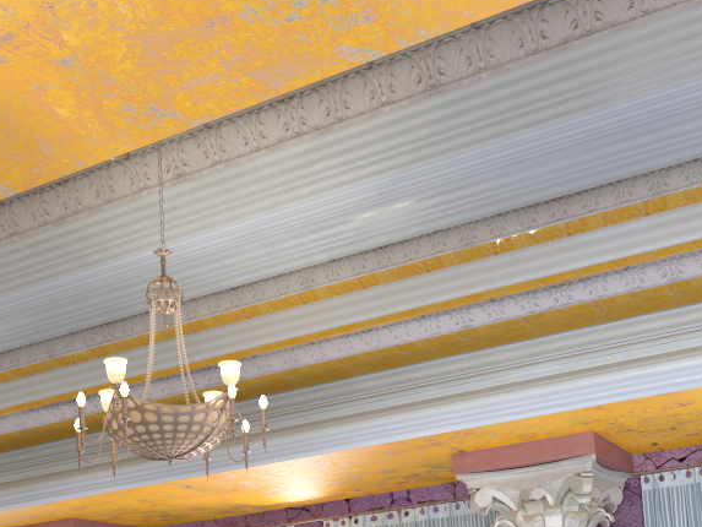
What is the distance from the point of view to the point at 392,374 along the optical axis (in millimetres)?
7403

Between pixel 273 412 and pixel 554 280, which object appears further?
pixel 273 412

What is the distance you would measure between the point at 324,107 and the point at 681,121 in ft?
6.28

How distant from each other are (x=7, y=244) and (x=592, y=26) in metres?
4.04

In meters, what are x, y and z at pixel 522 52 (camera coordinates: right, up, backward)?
(0.87, 1.03, -5.74)

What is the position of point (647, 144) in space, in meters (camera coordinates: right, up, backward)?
(1.56, 0.60, -5.84)

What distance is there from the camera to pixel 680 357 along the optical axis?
6184 mm

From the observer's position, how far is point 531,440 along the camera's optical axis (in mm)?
7253

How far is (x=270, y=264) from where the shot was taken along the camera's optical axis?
6.91 m

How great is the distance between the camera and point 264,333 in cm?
704

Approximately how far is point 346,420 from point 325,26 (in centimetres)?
471

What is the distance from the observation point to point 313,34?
9.07ft

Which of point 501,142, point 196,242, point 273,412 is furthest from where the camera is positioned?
point 273,412

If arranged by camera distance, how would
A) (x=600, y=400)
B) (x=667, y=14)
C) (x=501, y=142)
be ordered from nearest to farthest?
1. (x=667, y=14)
2. (x=501, y=142)
3. (x=600, y=400)

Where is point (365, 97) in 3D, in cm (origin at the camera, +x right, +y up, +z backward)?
(8, 86, -611)

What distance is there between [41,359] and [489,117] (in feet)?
12.5

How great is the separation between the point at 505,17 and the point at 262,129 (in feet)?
4.96

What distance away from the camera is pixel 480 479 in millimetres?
7438

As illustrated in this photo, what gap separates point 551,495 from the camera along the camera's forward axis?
7278mm

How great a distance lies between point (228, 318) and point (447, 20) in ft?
15.0

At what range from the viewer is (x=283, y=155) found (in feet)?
21.0

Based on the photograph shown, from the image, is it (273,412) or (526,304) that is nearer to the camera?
(526,304)
